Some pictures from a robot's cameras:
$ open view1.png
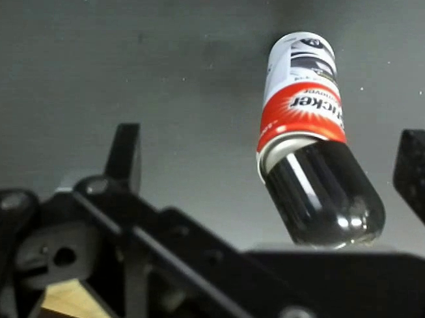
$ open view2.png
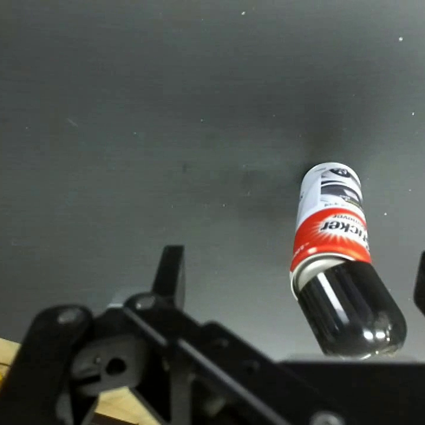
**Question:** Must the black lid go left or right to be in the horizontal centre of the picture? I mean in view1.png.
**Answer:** left

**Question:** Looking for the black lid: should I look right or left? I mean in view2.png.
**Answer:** right

